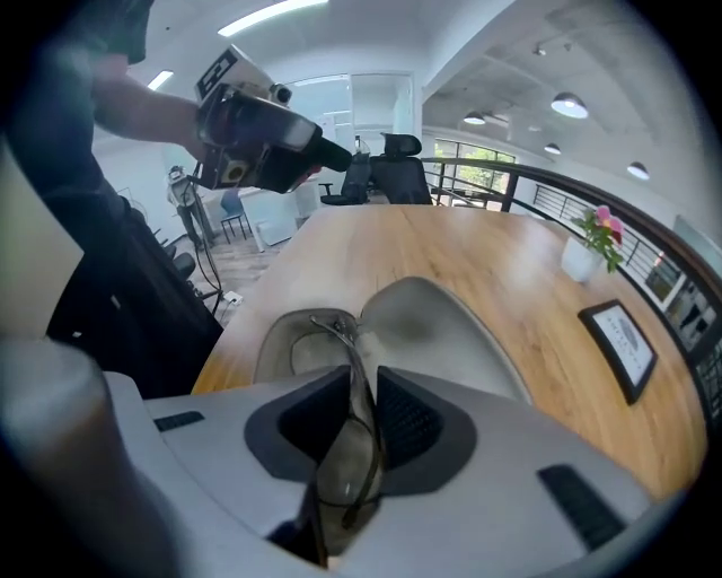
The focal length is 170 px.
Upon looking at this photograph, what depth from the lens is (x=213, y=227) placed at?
281.7cm

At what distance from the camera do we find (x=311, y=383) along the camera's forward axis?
83 millimetres

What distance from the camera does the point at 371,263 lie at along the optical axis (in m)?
0.256

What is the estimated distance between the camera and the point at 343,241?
321mm

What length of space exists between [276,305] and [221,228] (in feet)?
13.407

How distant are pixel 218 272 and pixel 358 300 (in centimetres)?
236.1

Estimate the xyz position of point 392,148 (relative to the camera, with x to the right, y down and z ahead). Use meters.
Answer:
(0.190, -0.899, 0.935)

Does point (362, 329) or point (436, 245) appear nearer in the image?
point (362, 329)

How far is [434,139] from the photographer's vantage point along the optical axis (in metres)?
3.618

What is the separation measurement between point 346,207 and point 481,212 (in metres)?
0.438

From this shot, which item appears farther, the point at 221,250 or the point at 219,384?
the point at 221,250

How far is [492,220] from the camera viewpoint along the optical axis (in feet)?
1.345

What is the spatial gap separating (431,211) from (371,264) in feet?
1.071

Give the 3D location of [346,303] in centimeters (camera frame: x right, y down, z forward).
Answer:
(-1.9, 2.0, 19.5)

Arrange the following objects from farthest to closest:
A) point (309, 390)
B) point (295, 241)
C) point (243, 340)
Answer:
point (295, 241), point (243, 340), point (309, 390)

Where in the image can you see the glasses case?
(436, 322)

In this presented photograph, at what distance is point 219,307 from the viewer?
1239 millimetres

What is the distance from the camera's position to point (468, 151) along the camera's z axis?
3657mm
